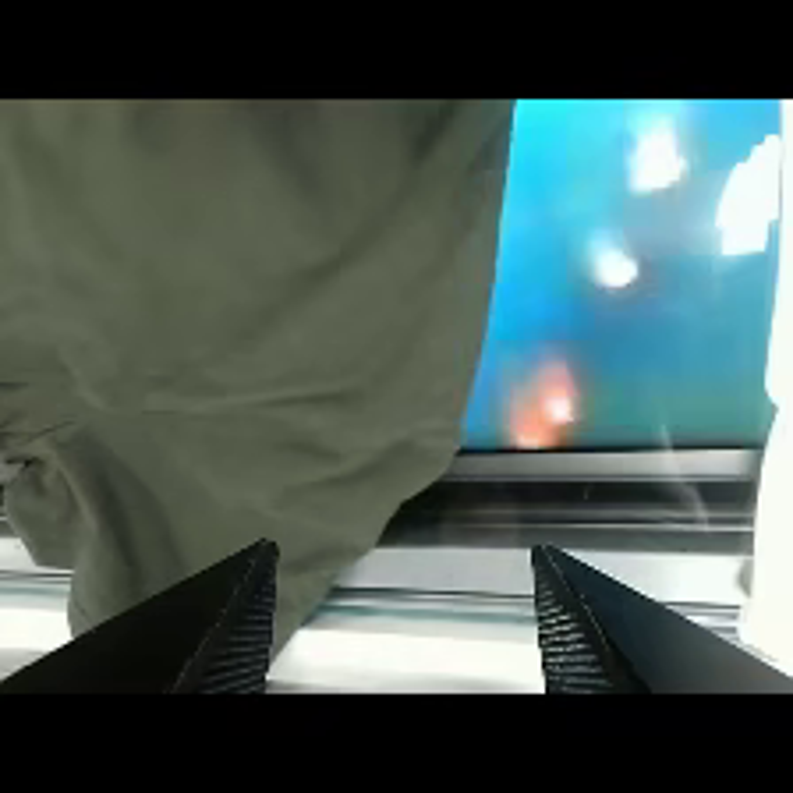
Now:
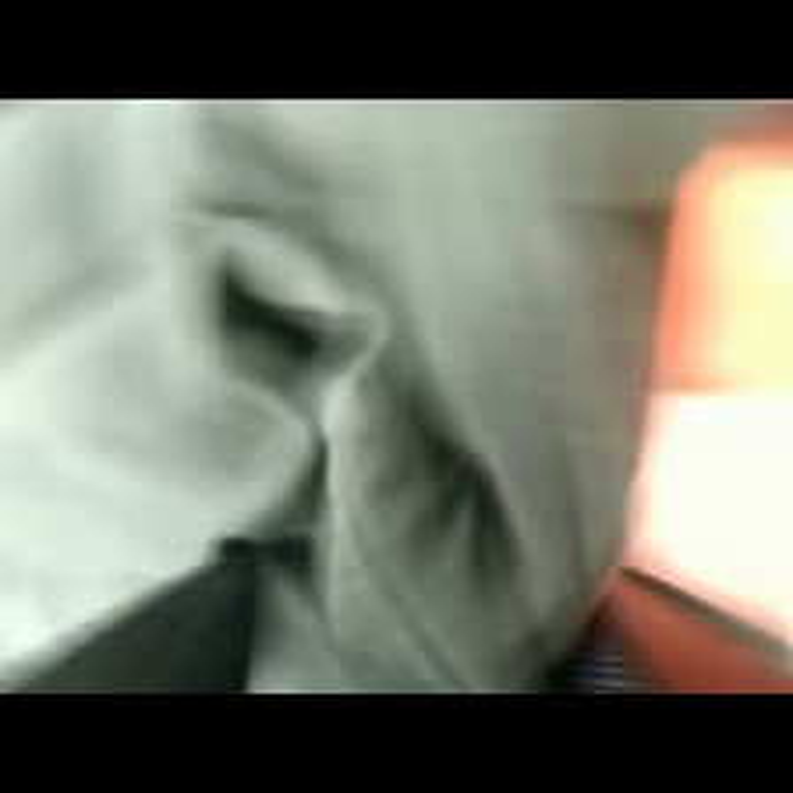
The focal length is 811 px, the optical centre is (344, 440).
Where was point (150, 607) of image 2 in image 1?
on the gripper
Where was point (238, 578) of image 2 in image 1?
on the gripper
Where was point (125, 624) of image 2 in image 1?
on the gripper
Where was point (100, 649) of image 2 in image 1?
on the gripper
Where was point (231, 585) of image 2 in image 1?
on the gripper
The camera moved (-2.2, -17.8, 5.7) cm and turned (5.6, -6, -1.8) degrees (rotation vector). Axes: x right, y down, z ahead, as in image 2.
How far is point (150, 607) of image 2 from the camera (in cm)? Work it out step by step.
In image 1: it moves with the camera, so can't triangulate
Estimated depth ≈ 13.1 cm
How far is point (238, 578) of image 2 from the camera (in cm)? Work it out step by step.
In image 1: it moves with the camera, so can't triangulate
Estimated depth ≈ 14.9 cm
